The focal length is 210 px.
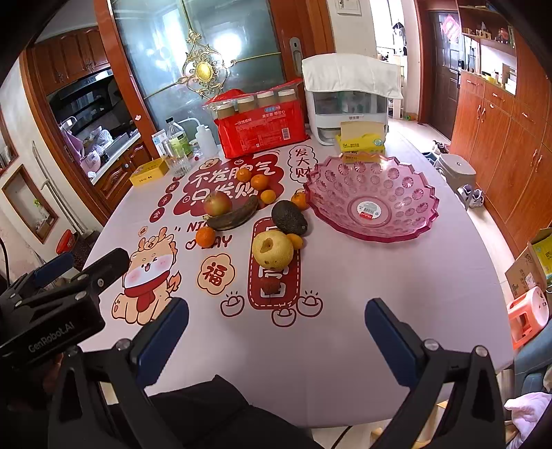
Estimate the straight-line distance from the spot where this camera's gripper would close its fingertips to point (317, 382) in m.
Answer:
0.212

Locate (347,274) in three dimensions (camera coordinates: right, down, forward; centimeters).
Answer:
(12.3, 6.3, 34.6)

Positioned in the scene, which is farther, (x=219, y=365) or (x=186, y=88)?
(x=186, y=88)

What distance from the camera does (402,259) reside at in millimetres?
338

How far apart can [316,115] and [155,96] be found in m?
0.686

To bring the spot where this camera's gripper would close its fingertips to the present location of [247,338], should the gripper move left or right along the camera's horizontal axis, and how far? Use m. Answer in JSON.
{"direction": "left", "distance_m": 0.048}

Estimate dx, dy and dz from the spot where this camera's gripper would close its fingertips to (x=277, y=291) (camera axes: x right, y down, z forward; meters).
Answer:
(0.000, 0.054, 0.217)

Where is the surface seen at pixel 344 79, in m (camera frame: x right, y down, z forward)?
(0.188, -0.435, 0.438)

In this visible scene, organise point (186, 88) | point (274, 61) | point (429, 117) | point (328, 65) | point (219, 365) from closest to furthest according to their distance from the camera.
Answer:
point (219, 365)
point (328, 65)
point (274, 61)
point (186, 88)
point (429, 117)

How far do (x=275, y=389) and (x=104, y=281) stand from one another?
0.266 meters

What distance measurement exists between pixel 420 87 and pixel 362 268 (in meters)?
3.355

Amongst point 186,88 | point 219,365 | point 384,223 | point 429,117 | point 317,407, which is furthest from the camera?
point 429,117

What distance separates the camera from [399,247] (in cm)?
35.6

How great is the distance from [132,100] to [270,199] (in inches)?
31.72

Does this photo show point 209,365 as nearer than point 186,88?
Yes

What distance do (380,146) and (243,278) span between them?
19.62 inches

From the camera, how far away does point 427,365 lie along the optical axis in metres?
0.053

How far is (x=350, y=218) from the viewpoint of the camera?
16.64 inches

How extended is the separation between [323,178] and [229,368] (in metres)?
0.415

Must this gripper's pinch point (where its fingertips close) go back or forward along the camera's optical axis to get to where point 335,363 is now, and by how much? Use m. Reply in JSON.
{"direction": "forward", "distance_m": 0.129}

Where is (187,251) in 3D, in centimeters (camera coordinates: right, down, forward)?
(-20.2, 3.1, 45.1)

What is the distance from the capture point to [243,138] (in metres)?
0.629

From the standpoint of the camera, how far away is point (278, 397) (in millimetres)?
239

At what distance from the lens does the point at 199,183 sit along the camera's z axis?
634 millimetres

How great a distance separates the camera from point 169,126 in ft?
2.191

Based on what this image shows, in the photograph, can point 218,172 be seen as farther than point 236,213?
Yes

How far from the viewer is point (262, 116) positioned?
23.16 inches
